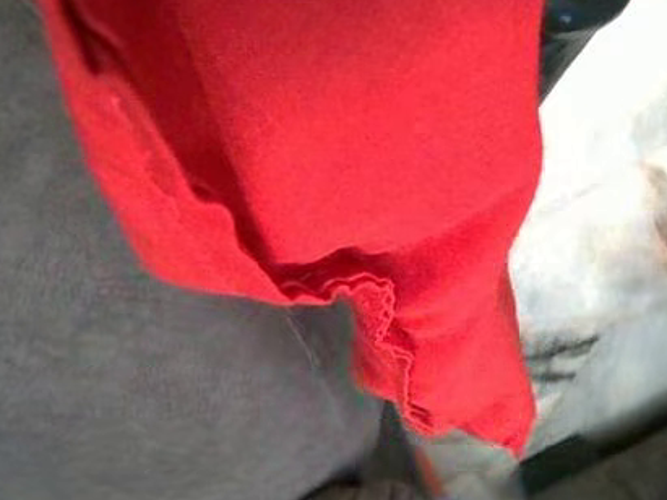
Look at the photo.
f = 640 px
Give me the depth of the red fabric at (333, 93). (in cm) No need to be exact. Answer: Roughly 6 centimetres.
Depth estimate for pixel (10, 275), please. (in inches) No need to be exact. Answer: About 12 inches from the camera.
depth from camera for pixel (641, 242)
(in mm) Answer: It's 959 millimetres away.
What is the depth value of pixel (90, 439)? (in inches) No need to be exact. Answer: It's about 15 inches away.
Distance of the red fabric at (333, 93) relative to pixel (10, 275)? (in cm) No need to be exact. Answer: My estimate is 30 centimetres.
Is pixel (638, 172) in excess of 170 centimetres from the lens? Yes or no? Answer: no
